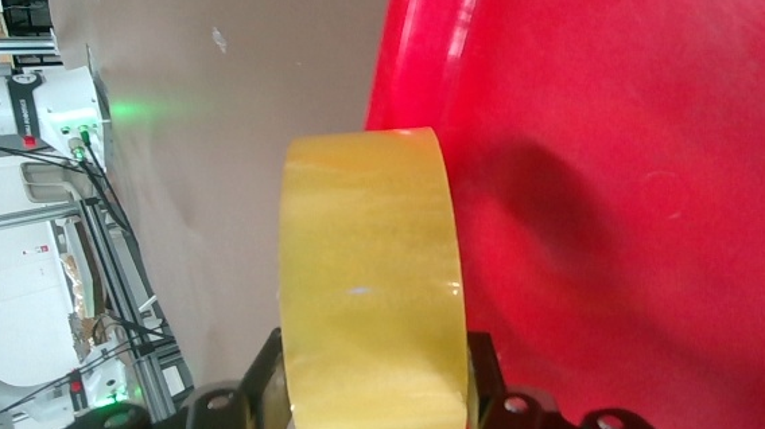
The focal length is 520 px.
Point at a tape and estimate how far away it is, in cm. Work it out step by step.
Pixel: (371, 288)
Edge pixels: (279, 301), (461, 279)
Apparent size = sqrt((461 - 279)^2 + (301 - 279)^2) = 183 px
Physical size: about 4.6 cm
Distance from the camera = focal length * physical size / apparent size = 520 * 4.6 / 183 = 13.1 cm
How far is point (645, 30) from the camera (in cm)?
17.4
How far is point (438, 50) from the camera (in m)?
0.239
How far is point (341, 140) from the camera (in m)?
0.164
